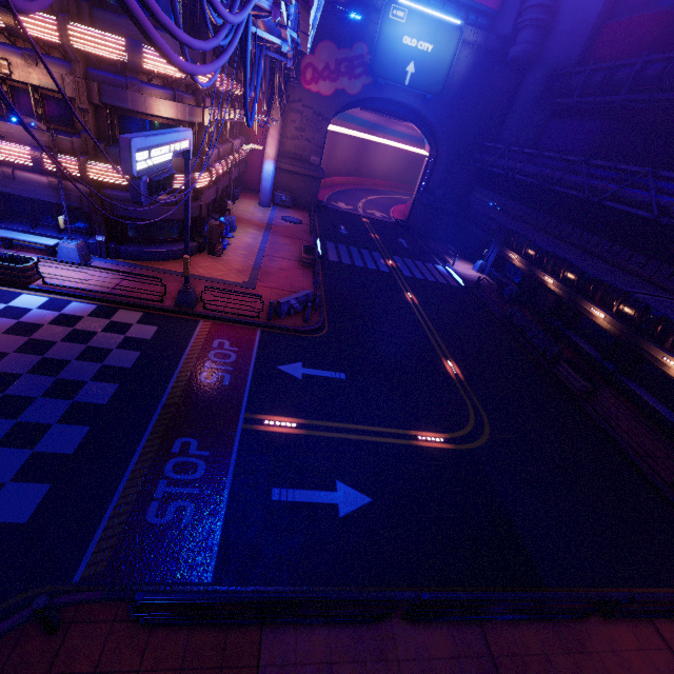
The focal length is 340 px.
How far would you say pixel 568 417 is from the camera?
16016 millimetres

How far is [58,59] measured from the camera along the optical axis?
13.5 m

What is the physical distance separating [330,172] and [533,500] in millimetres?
54943

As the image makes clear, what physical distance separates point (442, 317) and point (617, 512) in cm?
1312

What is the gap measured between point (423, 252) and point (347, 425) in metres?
27.2

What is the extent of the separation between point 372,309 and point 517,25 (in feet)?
96.9

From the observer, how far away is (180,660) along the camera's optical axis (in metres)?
6.12

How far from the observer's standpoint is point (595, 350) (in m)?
21.2

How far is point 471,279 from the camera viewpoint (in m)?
30.3

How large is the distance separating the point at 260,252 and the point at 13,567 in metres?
19.8

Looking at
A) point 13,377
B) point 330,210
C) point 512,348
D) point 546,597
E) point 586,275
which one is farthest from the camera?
point 330,210

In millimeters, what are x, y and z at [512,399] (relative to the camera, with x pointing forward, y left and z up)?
(16141, -8398, -3001)

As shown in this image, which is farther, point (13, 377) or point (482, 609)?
point (13, 377)

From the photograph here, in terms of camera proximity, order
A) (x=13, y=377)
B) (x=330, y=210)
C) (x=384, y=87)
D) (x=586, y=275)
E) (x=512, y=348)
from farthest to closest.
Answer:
1. (x=330, y=210)
2. (x=384, y=87)
3. (x=586, y=275)
4. (x=512, y=348)
5. (x=13, y=377)

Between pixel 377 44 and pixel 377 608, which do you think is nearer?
pixel 377 608

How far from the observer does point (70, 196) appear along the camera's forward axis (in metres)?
16.1

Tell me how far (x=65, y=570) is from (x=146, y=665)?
262cm

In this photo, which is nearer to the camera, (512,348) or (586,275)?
(512,348)

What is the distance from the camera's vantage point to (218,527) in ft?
27.3

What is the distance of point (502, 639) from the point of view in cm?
761

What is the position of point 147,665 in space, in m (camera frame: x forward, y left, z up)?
(5.98, 3.36, -5.83)

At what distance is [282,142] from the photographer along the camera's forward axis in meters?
34.3

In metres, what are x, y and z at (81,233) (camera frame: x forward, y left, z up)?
(17.55, 13.30, 5.40)
